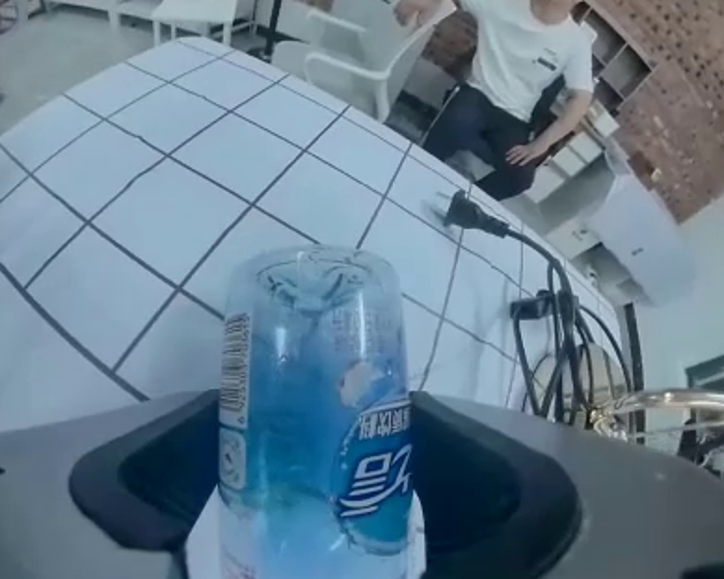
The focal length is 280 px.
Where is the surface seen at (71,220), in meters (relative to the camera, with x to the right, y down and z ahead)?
(-0.150, -0.033, 0.098)

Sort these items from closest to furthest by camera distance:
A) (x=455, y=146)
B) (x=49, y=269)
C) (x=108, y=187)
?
(x=49, y=269)
(x=108, y=187)
(x=455, y=146)

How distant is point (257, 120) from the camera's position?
0.173 meters

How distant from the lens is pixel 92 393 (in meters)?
0.083

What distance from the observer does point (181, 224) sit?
0.125 m

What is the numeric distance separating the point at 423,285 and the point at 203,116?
0.190 metres

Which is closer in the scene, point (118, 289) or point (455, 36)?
point (118, 289)

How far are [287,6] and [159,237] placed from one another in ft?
7.611

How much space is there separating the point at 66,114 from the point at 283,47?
47.13 inches

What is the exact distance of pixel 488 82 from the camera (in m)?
0.943

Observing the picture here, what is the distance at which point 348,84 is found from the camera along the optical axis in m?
0.933

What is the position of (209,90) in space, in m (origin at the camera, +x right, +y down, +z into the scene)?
(-0.113, -0.153, 0.164)

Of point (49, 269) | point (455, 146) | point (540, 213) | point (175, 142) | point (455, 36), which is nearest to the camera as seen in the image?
point (49, 269)

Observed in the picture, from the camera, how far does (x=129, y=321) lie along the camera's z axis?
0.325ft

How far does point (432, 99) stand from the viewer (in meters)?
1.712

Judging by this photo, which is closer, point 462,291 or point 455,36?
point 462,291

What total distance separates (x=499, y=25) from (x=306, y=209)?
4.048 ft

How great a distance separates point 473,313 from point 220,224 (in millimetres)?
165

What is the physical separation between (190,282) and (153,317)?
2.4 cm

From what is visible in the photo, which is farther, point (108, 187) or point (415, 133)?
point (415, 133)

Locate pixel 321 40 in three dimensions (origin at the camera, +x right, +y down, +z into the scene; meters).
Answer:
(-0.156, -1.211, 1.061)

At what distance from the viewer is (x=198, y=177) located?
0.453ft

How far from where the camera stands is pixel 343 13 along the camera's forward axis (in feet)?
3.371
